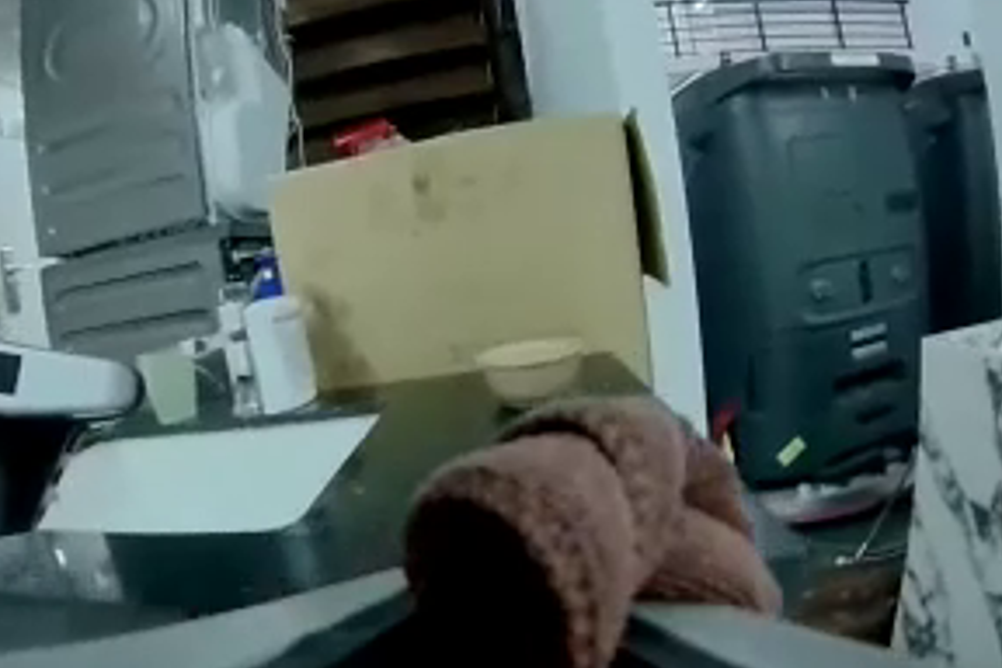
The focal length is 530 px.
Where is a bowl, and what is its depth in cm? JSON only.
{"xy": [527, 374], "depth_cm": 51.1}
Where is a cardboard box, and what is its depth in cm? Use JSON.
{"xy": [443, 248], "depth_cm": 72.7}
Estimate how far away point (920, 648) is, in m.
0.66
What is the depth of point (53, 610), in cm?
24.9
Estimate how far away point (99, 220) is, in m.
0.98
